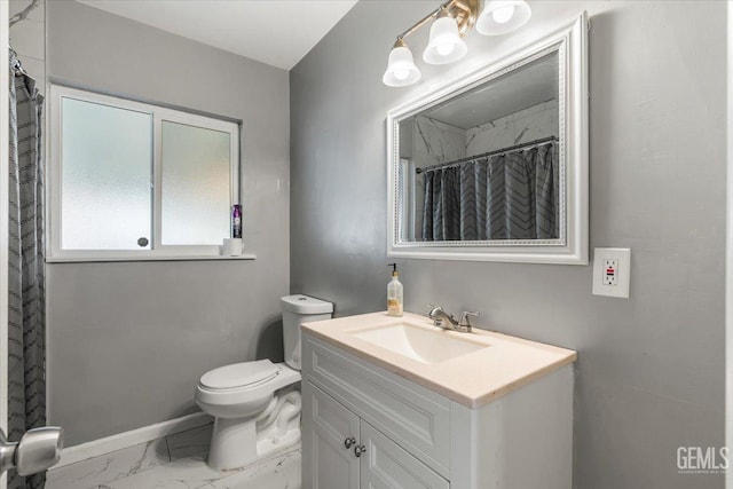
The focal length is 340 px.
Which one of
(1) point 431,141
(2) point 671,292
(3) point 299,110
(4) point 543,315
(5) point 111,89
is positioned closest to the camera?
(2) point 671,292

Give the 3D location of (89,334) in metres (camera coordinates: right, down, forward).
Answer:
(-1.47, 0.48, 1.82)

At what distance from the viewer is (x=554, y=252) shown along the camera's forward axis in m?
1.02

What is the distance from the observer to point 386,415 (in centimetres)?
93

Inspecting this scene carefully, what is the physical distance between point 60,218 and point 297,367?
149cm

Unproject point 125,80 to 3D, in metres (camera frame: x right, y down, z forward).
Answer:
(-1.34, -0.91, 1.90)

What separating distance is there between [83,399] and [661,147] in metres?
2.64

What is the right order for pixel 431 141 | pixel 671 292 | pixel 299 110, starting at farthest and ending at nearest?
pixel 299 110 > pixel 431 141 > pixel 671 292

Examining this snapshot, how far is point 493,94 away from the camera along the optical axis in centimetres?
120

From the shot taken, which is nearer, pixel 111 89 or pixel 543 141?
pixel 543 141

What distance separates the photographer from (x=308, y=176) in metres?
2.24

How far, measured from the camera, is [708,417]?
0.77 metres

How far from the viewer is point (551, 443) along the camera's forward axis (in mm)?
917

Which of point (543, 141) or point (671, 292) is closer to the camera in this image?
point (671, 292)

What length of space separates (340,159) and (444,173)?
76 centimetres

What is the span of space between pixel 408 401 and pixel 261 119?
2.12 metres

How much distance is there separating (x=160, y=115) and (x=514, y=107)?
2014 millimetres

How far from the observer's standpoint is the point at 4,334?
443 millimetres

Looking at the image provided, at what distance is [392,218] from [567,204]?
2.47 ft

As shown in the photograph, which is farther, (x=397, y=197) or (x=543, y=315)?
(x=397, y=197)

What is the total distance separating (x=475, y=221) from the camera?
1257 millimetres

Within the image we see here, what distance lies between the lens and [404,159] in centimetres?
153

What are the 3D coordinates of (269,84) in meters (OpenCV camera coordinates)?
(-0.68, -1.12, 2.39)
